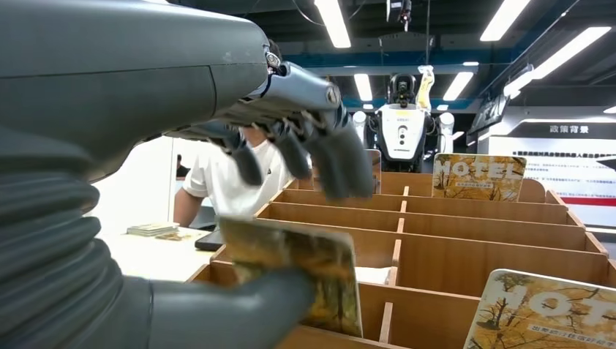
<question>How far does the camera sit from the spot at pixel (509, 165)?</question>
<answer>8.3 in</answer>
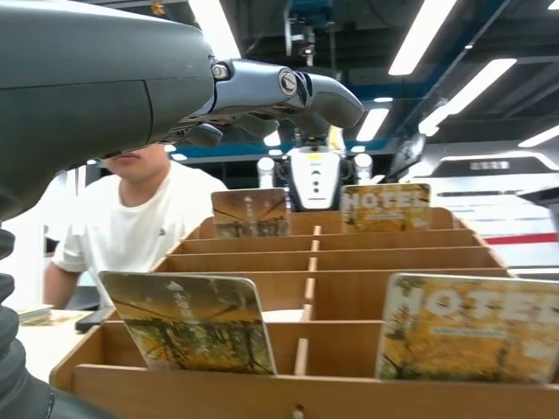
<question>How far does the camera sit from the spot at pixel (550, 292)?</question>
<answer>4.6 in</answer>
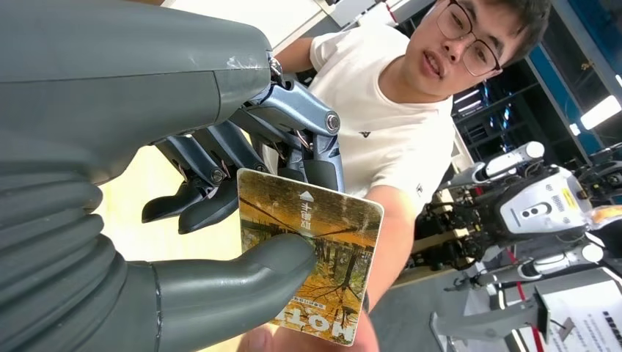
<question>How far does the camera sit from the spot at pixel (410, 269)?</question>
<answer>87.4 in</answer>
